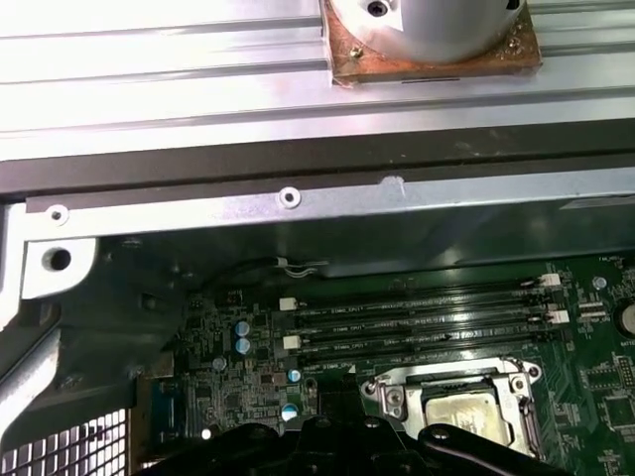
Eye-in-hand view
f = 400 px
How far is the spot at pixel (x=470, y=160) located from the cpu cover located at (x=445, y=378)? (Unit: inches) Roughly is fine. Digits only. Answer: 6
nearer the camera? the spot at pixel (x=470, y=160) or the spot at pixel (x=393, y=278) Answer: spot at pixel (x=470, y=160)
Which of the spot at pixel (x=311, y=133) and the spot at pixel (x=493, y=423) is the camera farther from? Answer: spot at pixel (x=311, y=133)
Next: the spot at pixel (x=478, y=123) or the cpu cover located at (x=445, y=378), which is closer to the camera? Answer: cpu cover located at (x=445, y=378)
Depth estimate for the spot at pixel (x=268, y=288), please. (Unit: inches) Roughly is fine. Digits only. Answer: 9
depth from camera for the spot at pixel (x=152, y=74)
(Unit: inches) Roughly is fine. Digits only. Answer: 11
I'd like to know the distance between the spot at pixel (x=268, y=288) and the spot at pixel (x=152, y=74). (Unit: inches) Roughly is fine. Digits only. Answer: 7
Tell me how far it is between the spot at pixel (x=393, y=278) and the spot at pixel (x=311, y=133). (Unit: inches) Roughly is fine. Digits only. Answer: 5
